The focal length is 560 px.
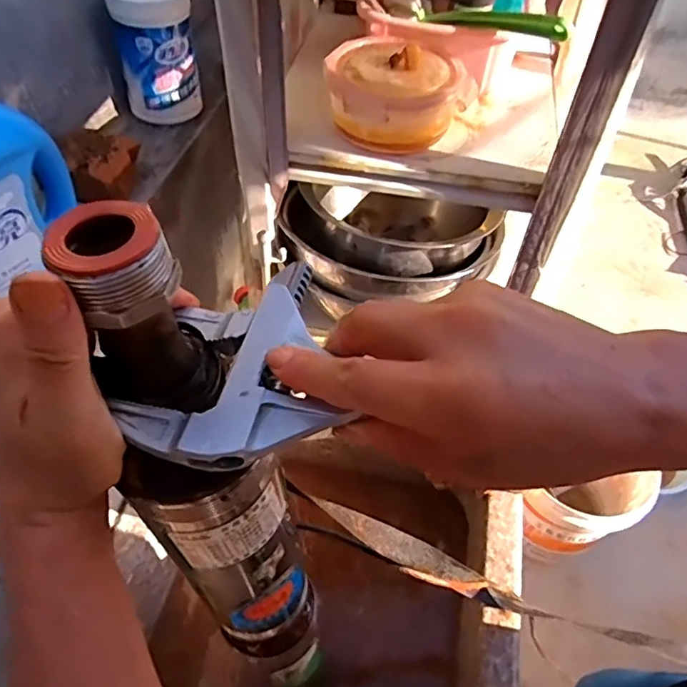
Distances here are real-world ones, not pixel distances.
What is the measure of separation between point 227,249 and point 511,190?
0.50 meters

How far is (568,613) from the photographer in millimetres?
1290

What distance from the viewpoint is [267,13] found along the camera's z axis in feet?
1.57

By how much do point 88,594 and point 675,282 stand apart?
2.15 m

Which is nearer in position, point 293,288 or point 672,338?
point 672,338

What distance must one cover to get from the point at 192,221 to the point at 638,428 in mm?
716

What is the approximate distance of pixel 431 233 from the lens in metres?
0.84

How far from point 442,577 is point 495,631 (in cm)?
13.6

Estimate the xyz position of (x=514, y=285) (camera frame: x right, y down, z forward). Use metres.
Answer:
(0.200, -0.067, 0.648)

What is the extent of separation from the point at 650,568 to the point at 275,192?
1350 mm

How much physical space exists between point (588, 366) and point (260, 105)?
1.471 ft

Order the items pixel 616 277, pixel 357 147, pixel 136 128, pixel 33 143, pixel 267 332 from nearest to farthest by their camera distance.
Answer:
pixel 267 332 → pixel 33 143 → pixel 357 147 → pixel 136 128 → pixel 616 277

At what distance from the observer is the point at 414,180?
58.1 cm

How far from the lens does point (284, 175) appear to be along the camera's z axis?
599 millimetres

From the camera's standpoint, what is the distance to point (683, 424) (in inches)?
7.58

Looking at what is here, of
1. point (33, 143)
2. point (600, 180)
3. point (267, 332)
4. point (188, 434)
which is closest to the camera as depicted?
point (188, 434)

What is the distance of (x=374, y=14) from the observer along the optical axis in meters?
0.61

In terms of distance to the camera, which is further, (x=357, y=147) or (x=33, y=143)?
(x=357, y=147)

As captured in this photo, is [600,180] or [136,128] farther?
[600,180]

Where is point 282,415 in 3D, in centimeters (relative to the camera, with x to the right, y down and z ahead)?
(-2.5, 2.9, 22.5)

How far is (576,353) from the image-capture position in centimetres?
19.4

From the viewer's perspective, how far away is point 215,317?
0.26 metres

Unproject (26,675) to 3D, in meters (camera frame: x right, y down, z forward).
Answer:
(-0.123, 0.129, 0.214)
